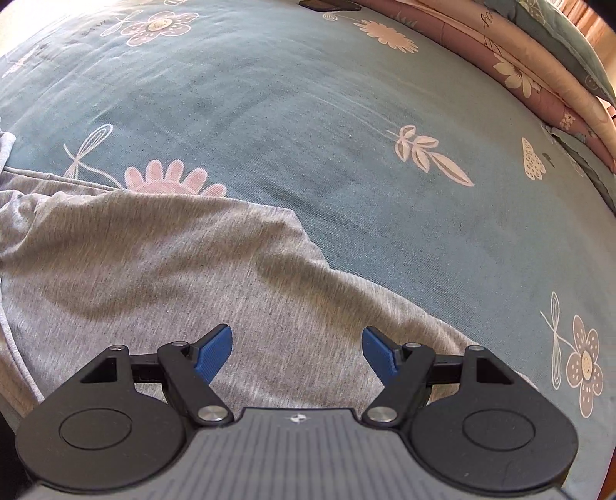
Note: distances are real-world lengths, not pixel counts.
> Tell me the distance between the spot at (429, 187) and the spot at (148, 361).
Around 303mm
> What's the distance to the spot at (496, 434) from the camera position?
Around 41mm
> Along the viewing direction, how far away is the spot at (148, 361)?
Around 82mm
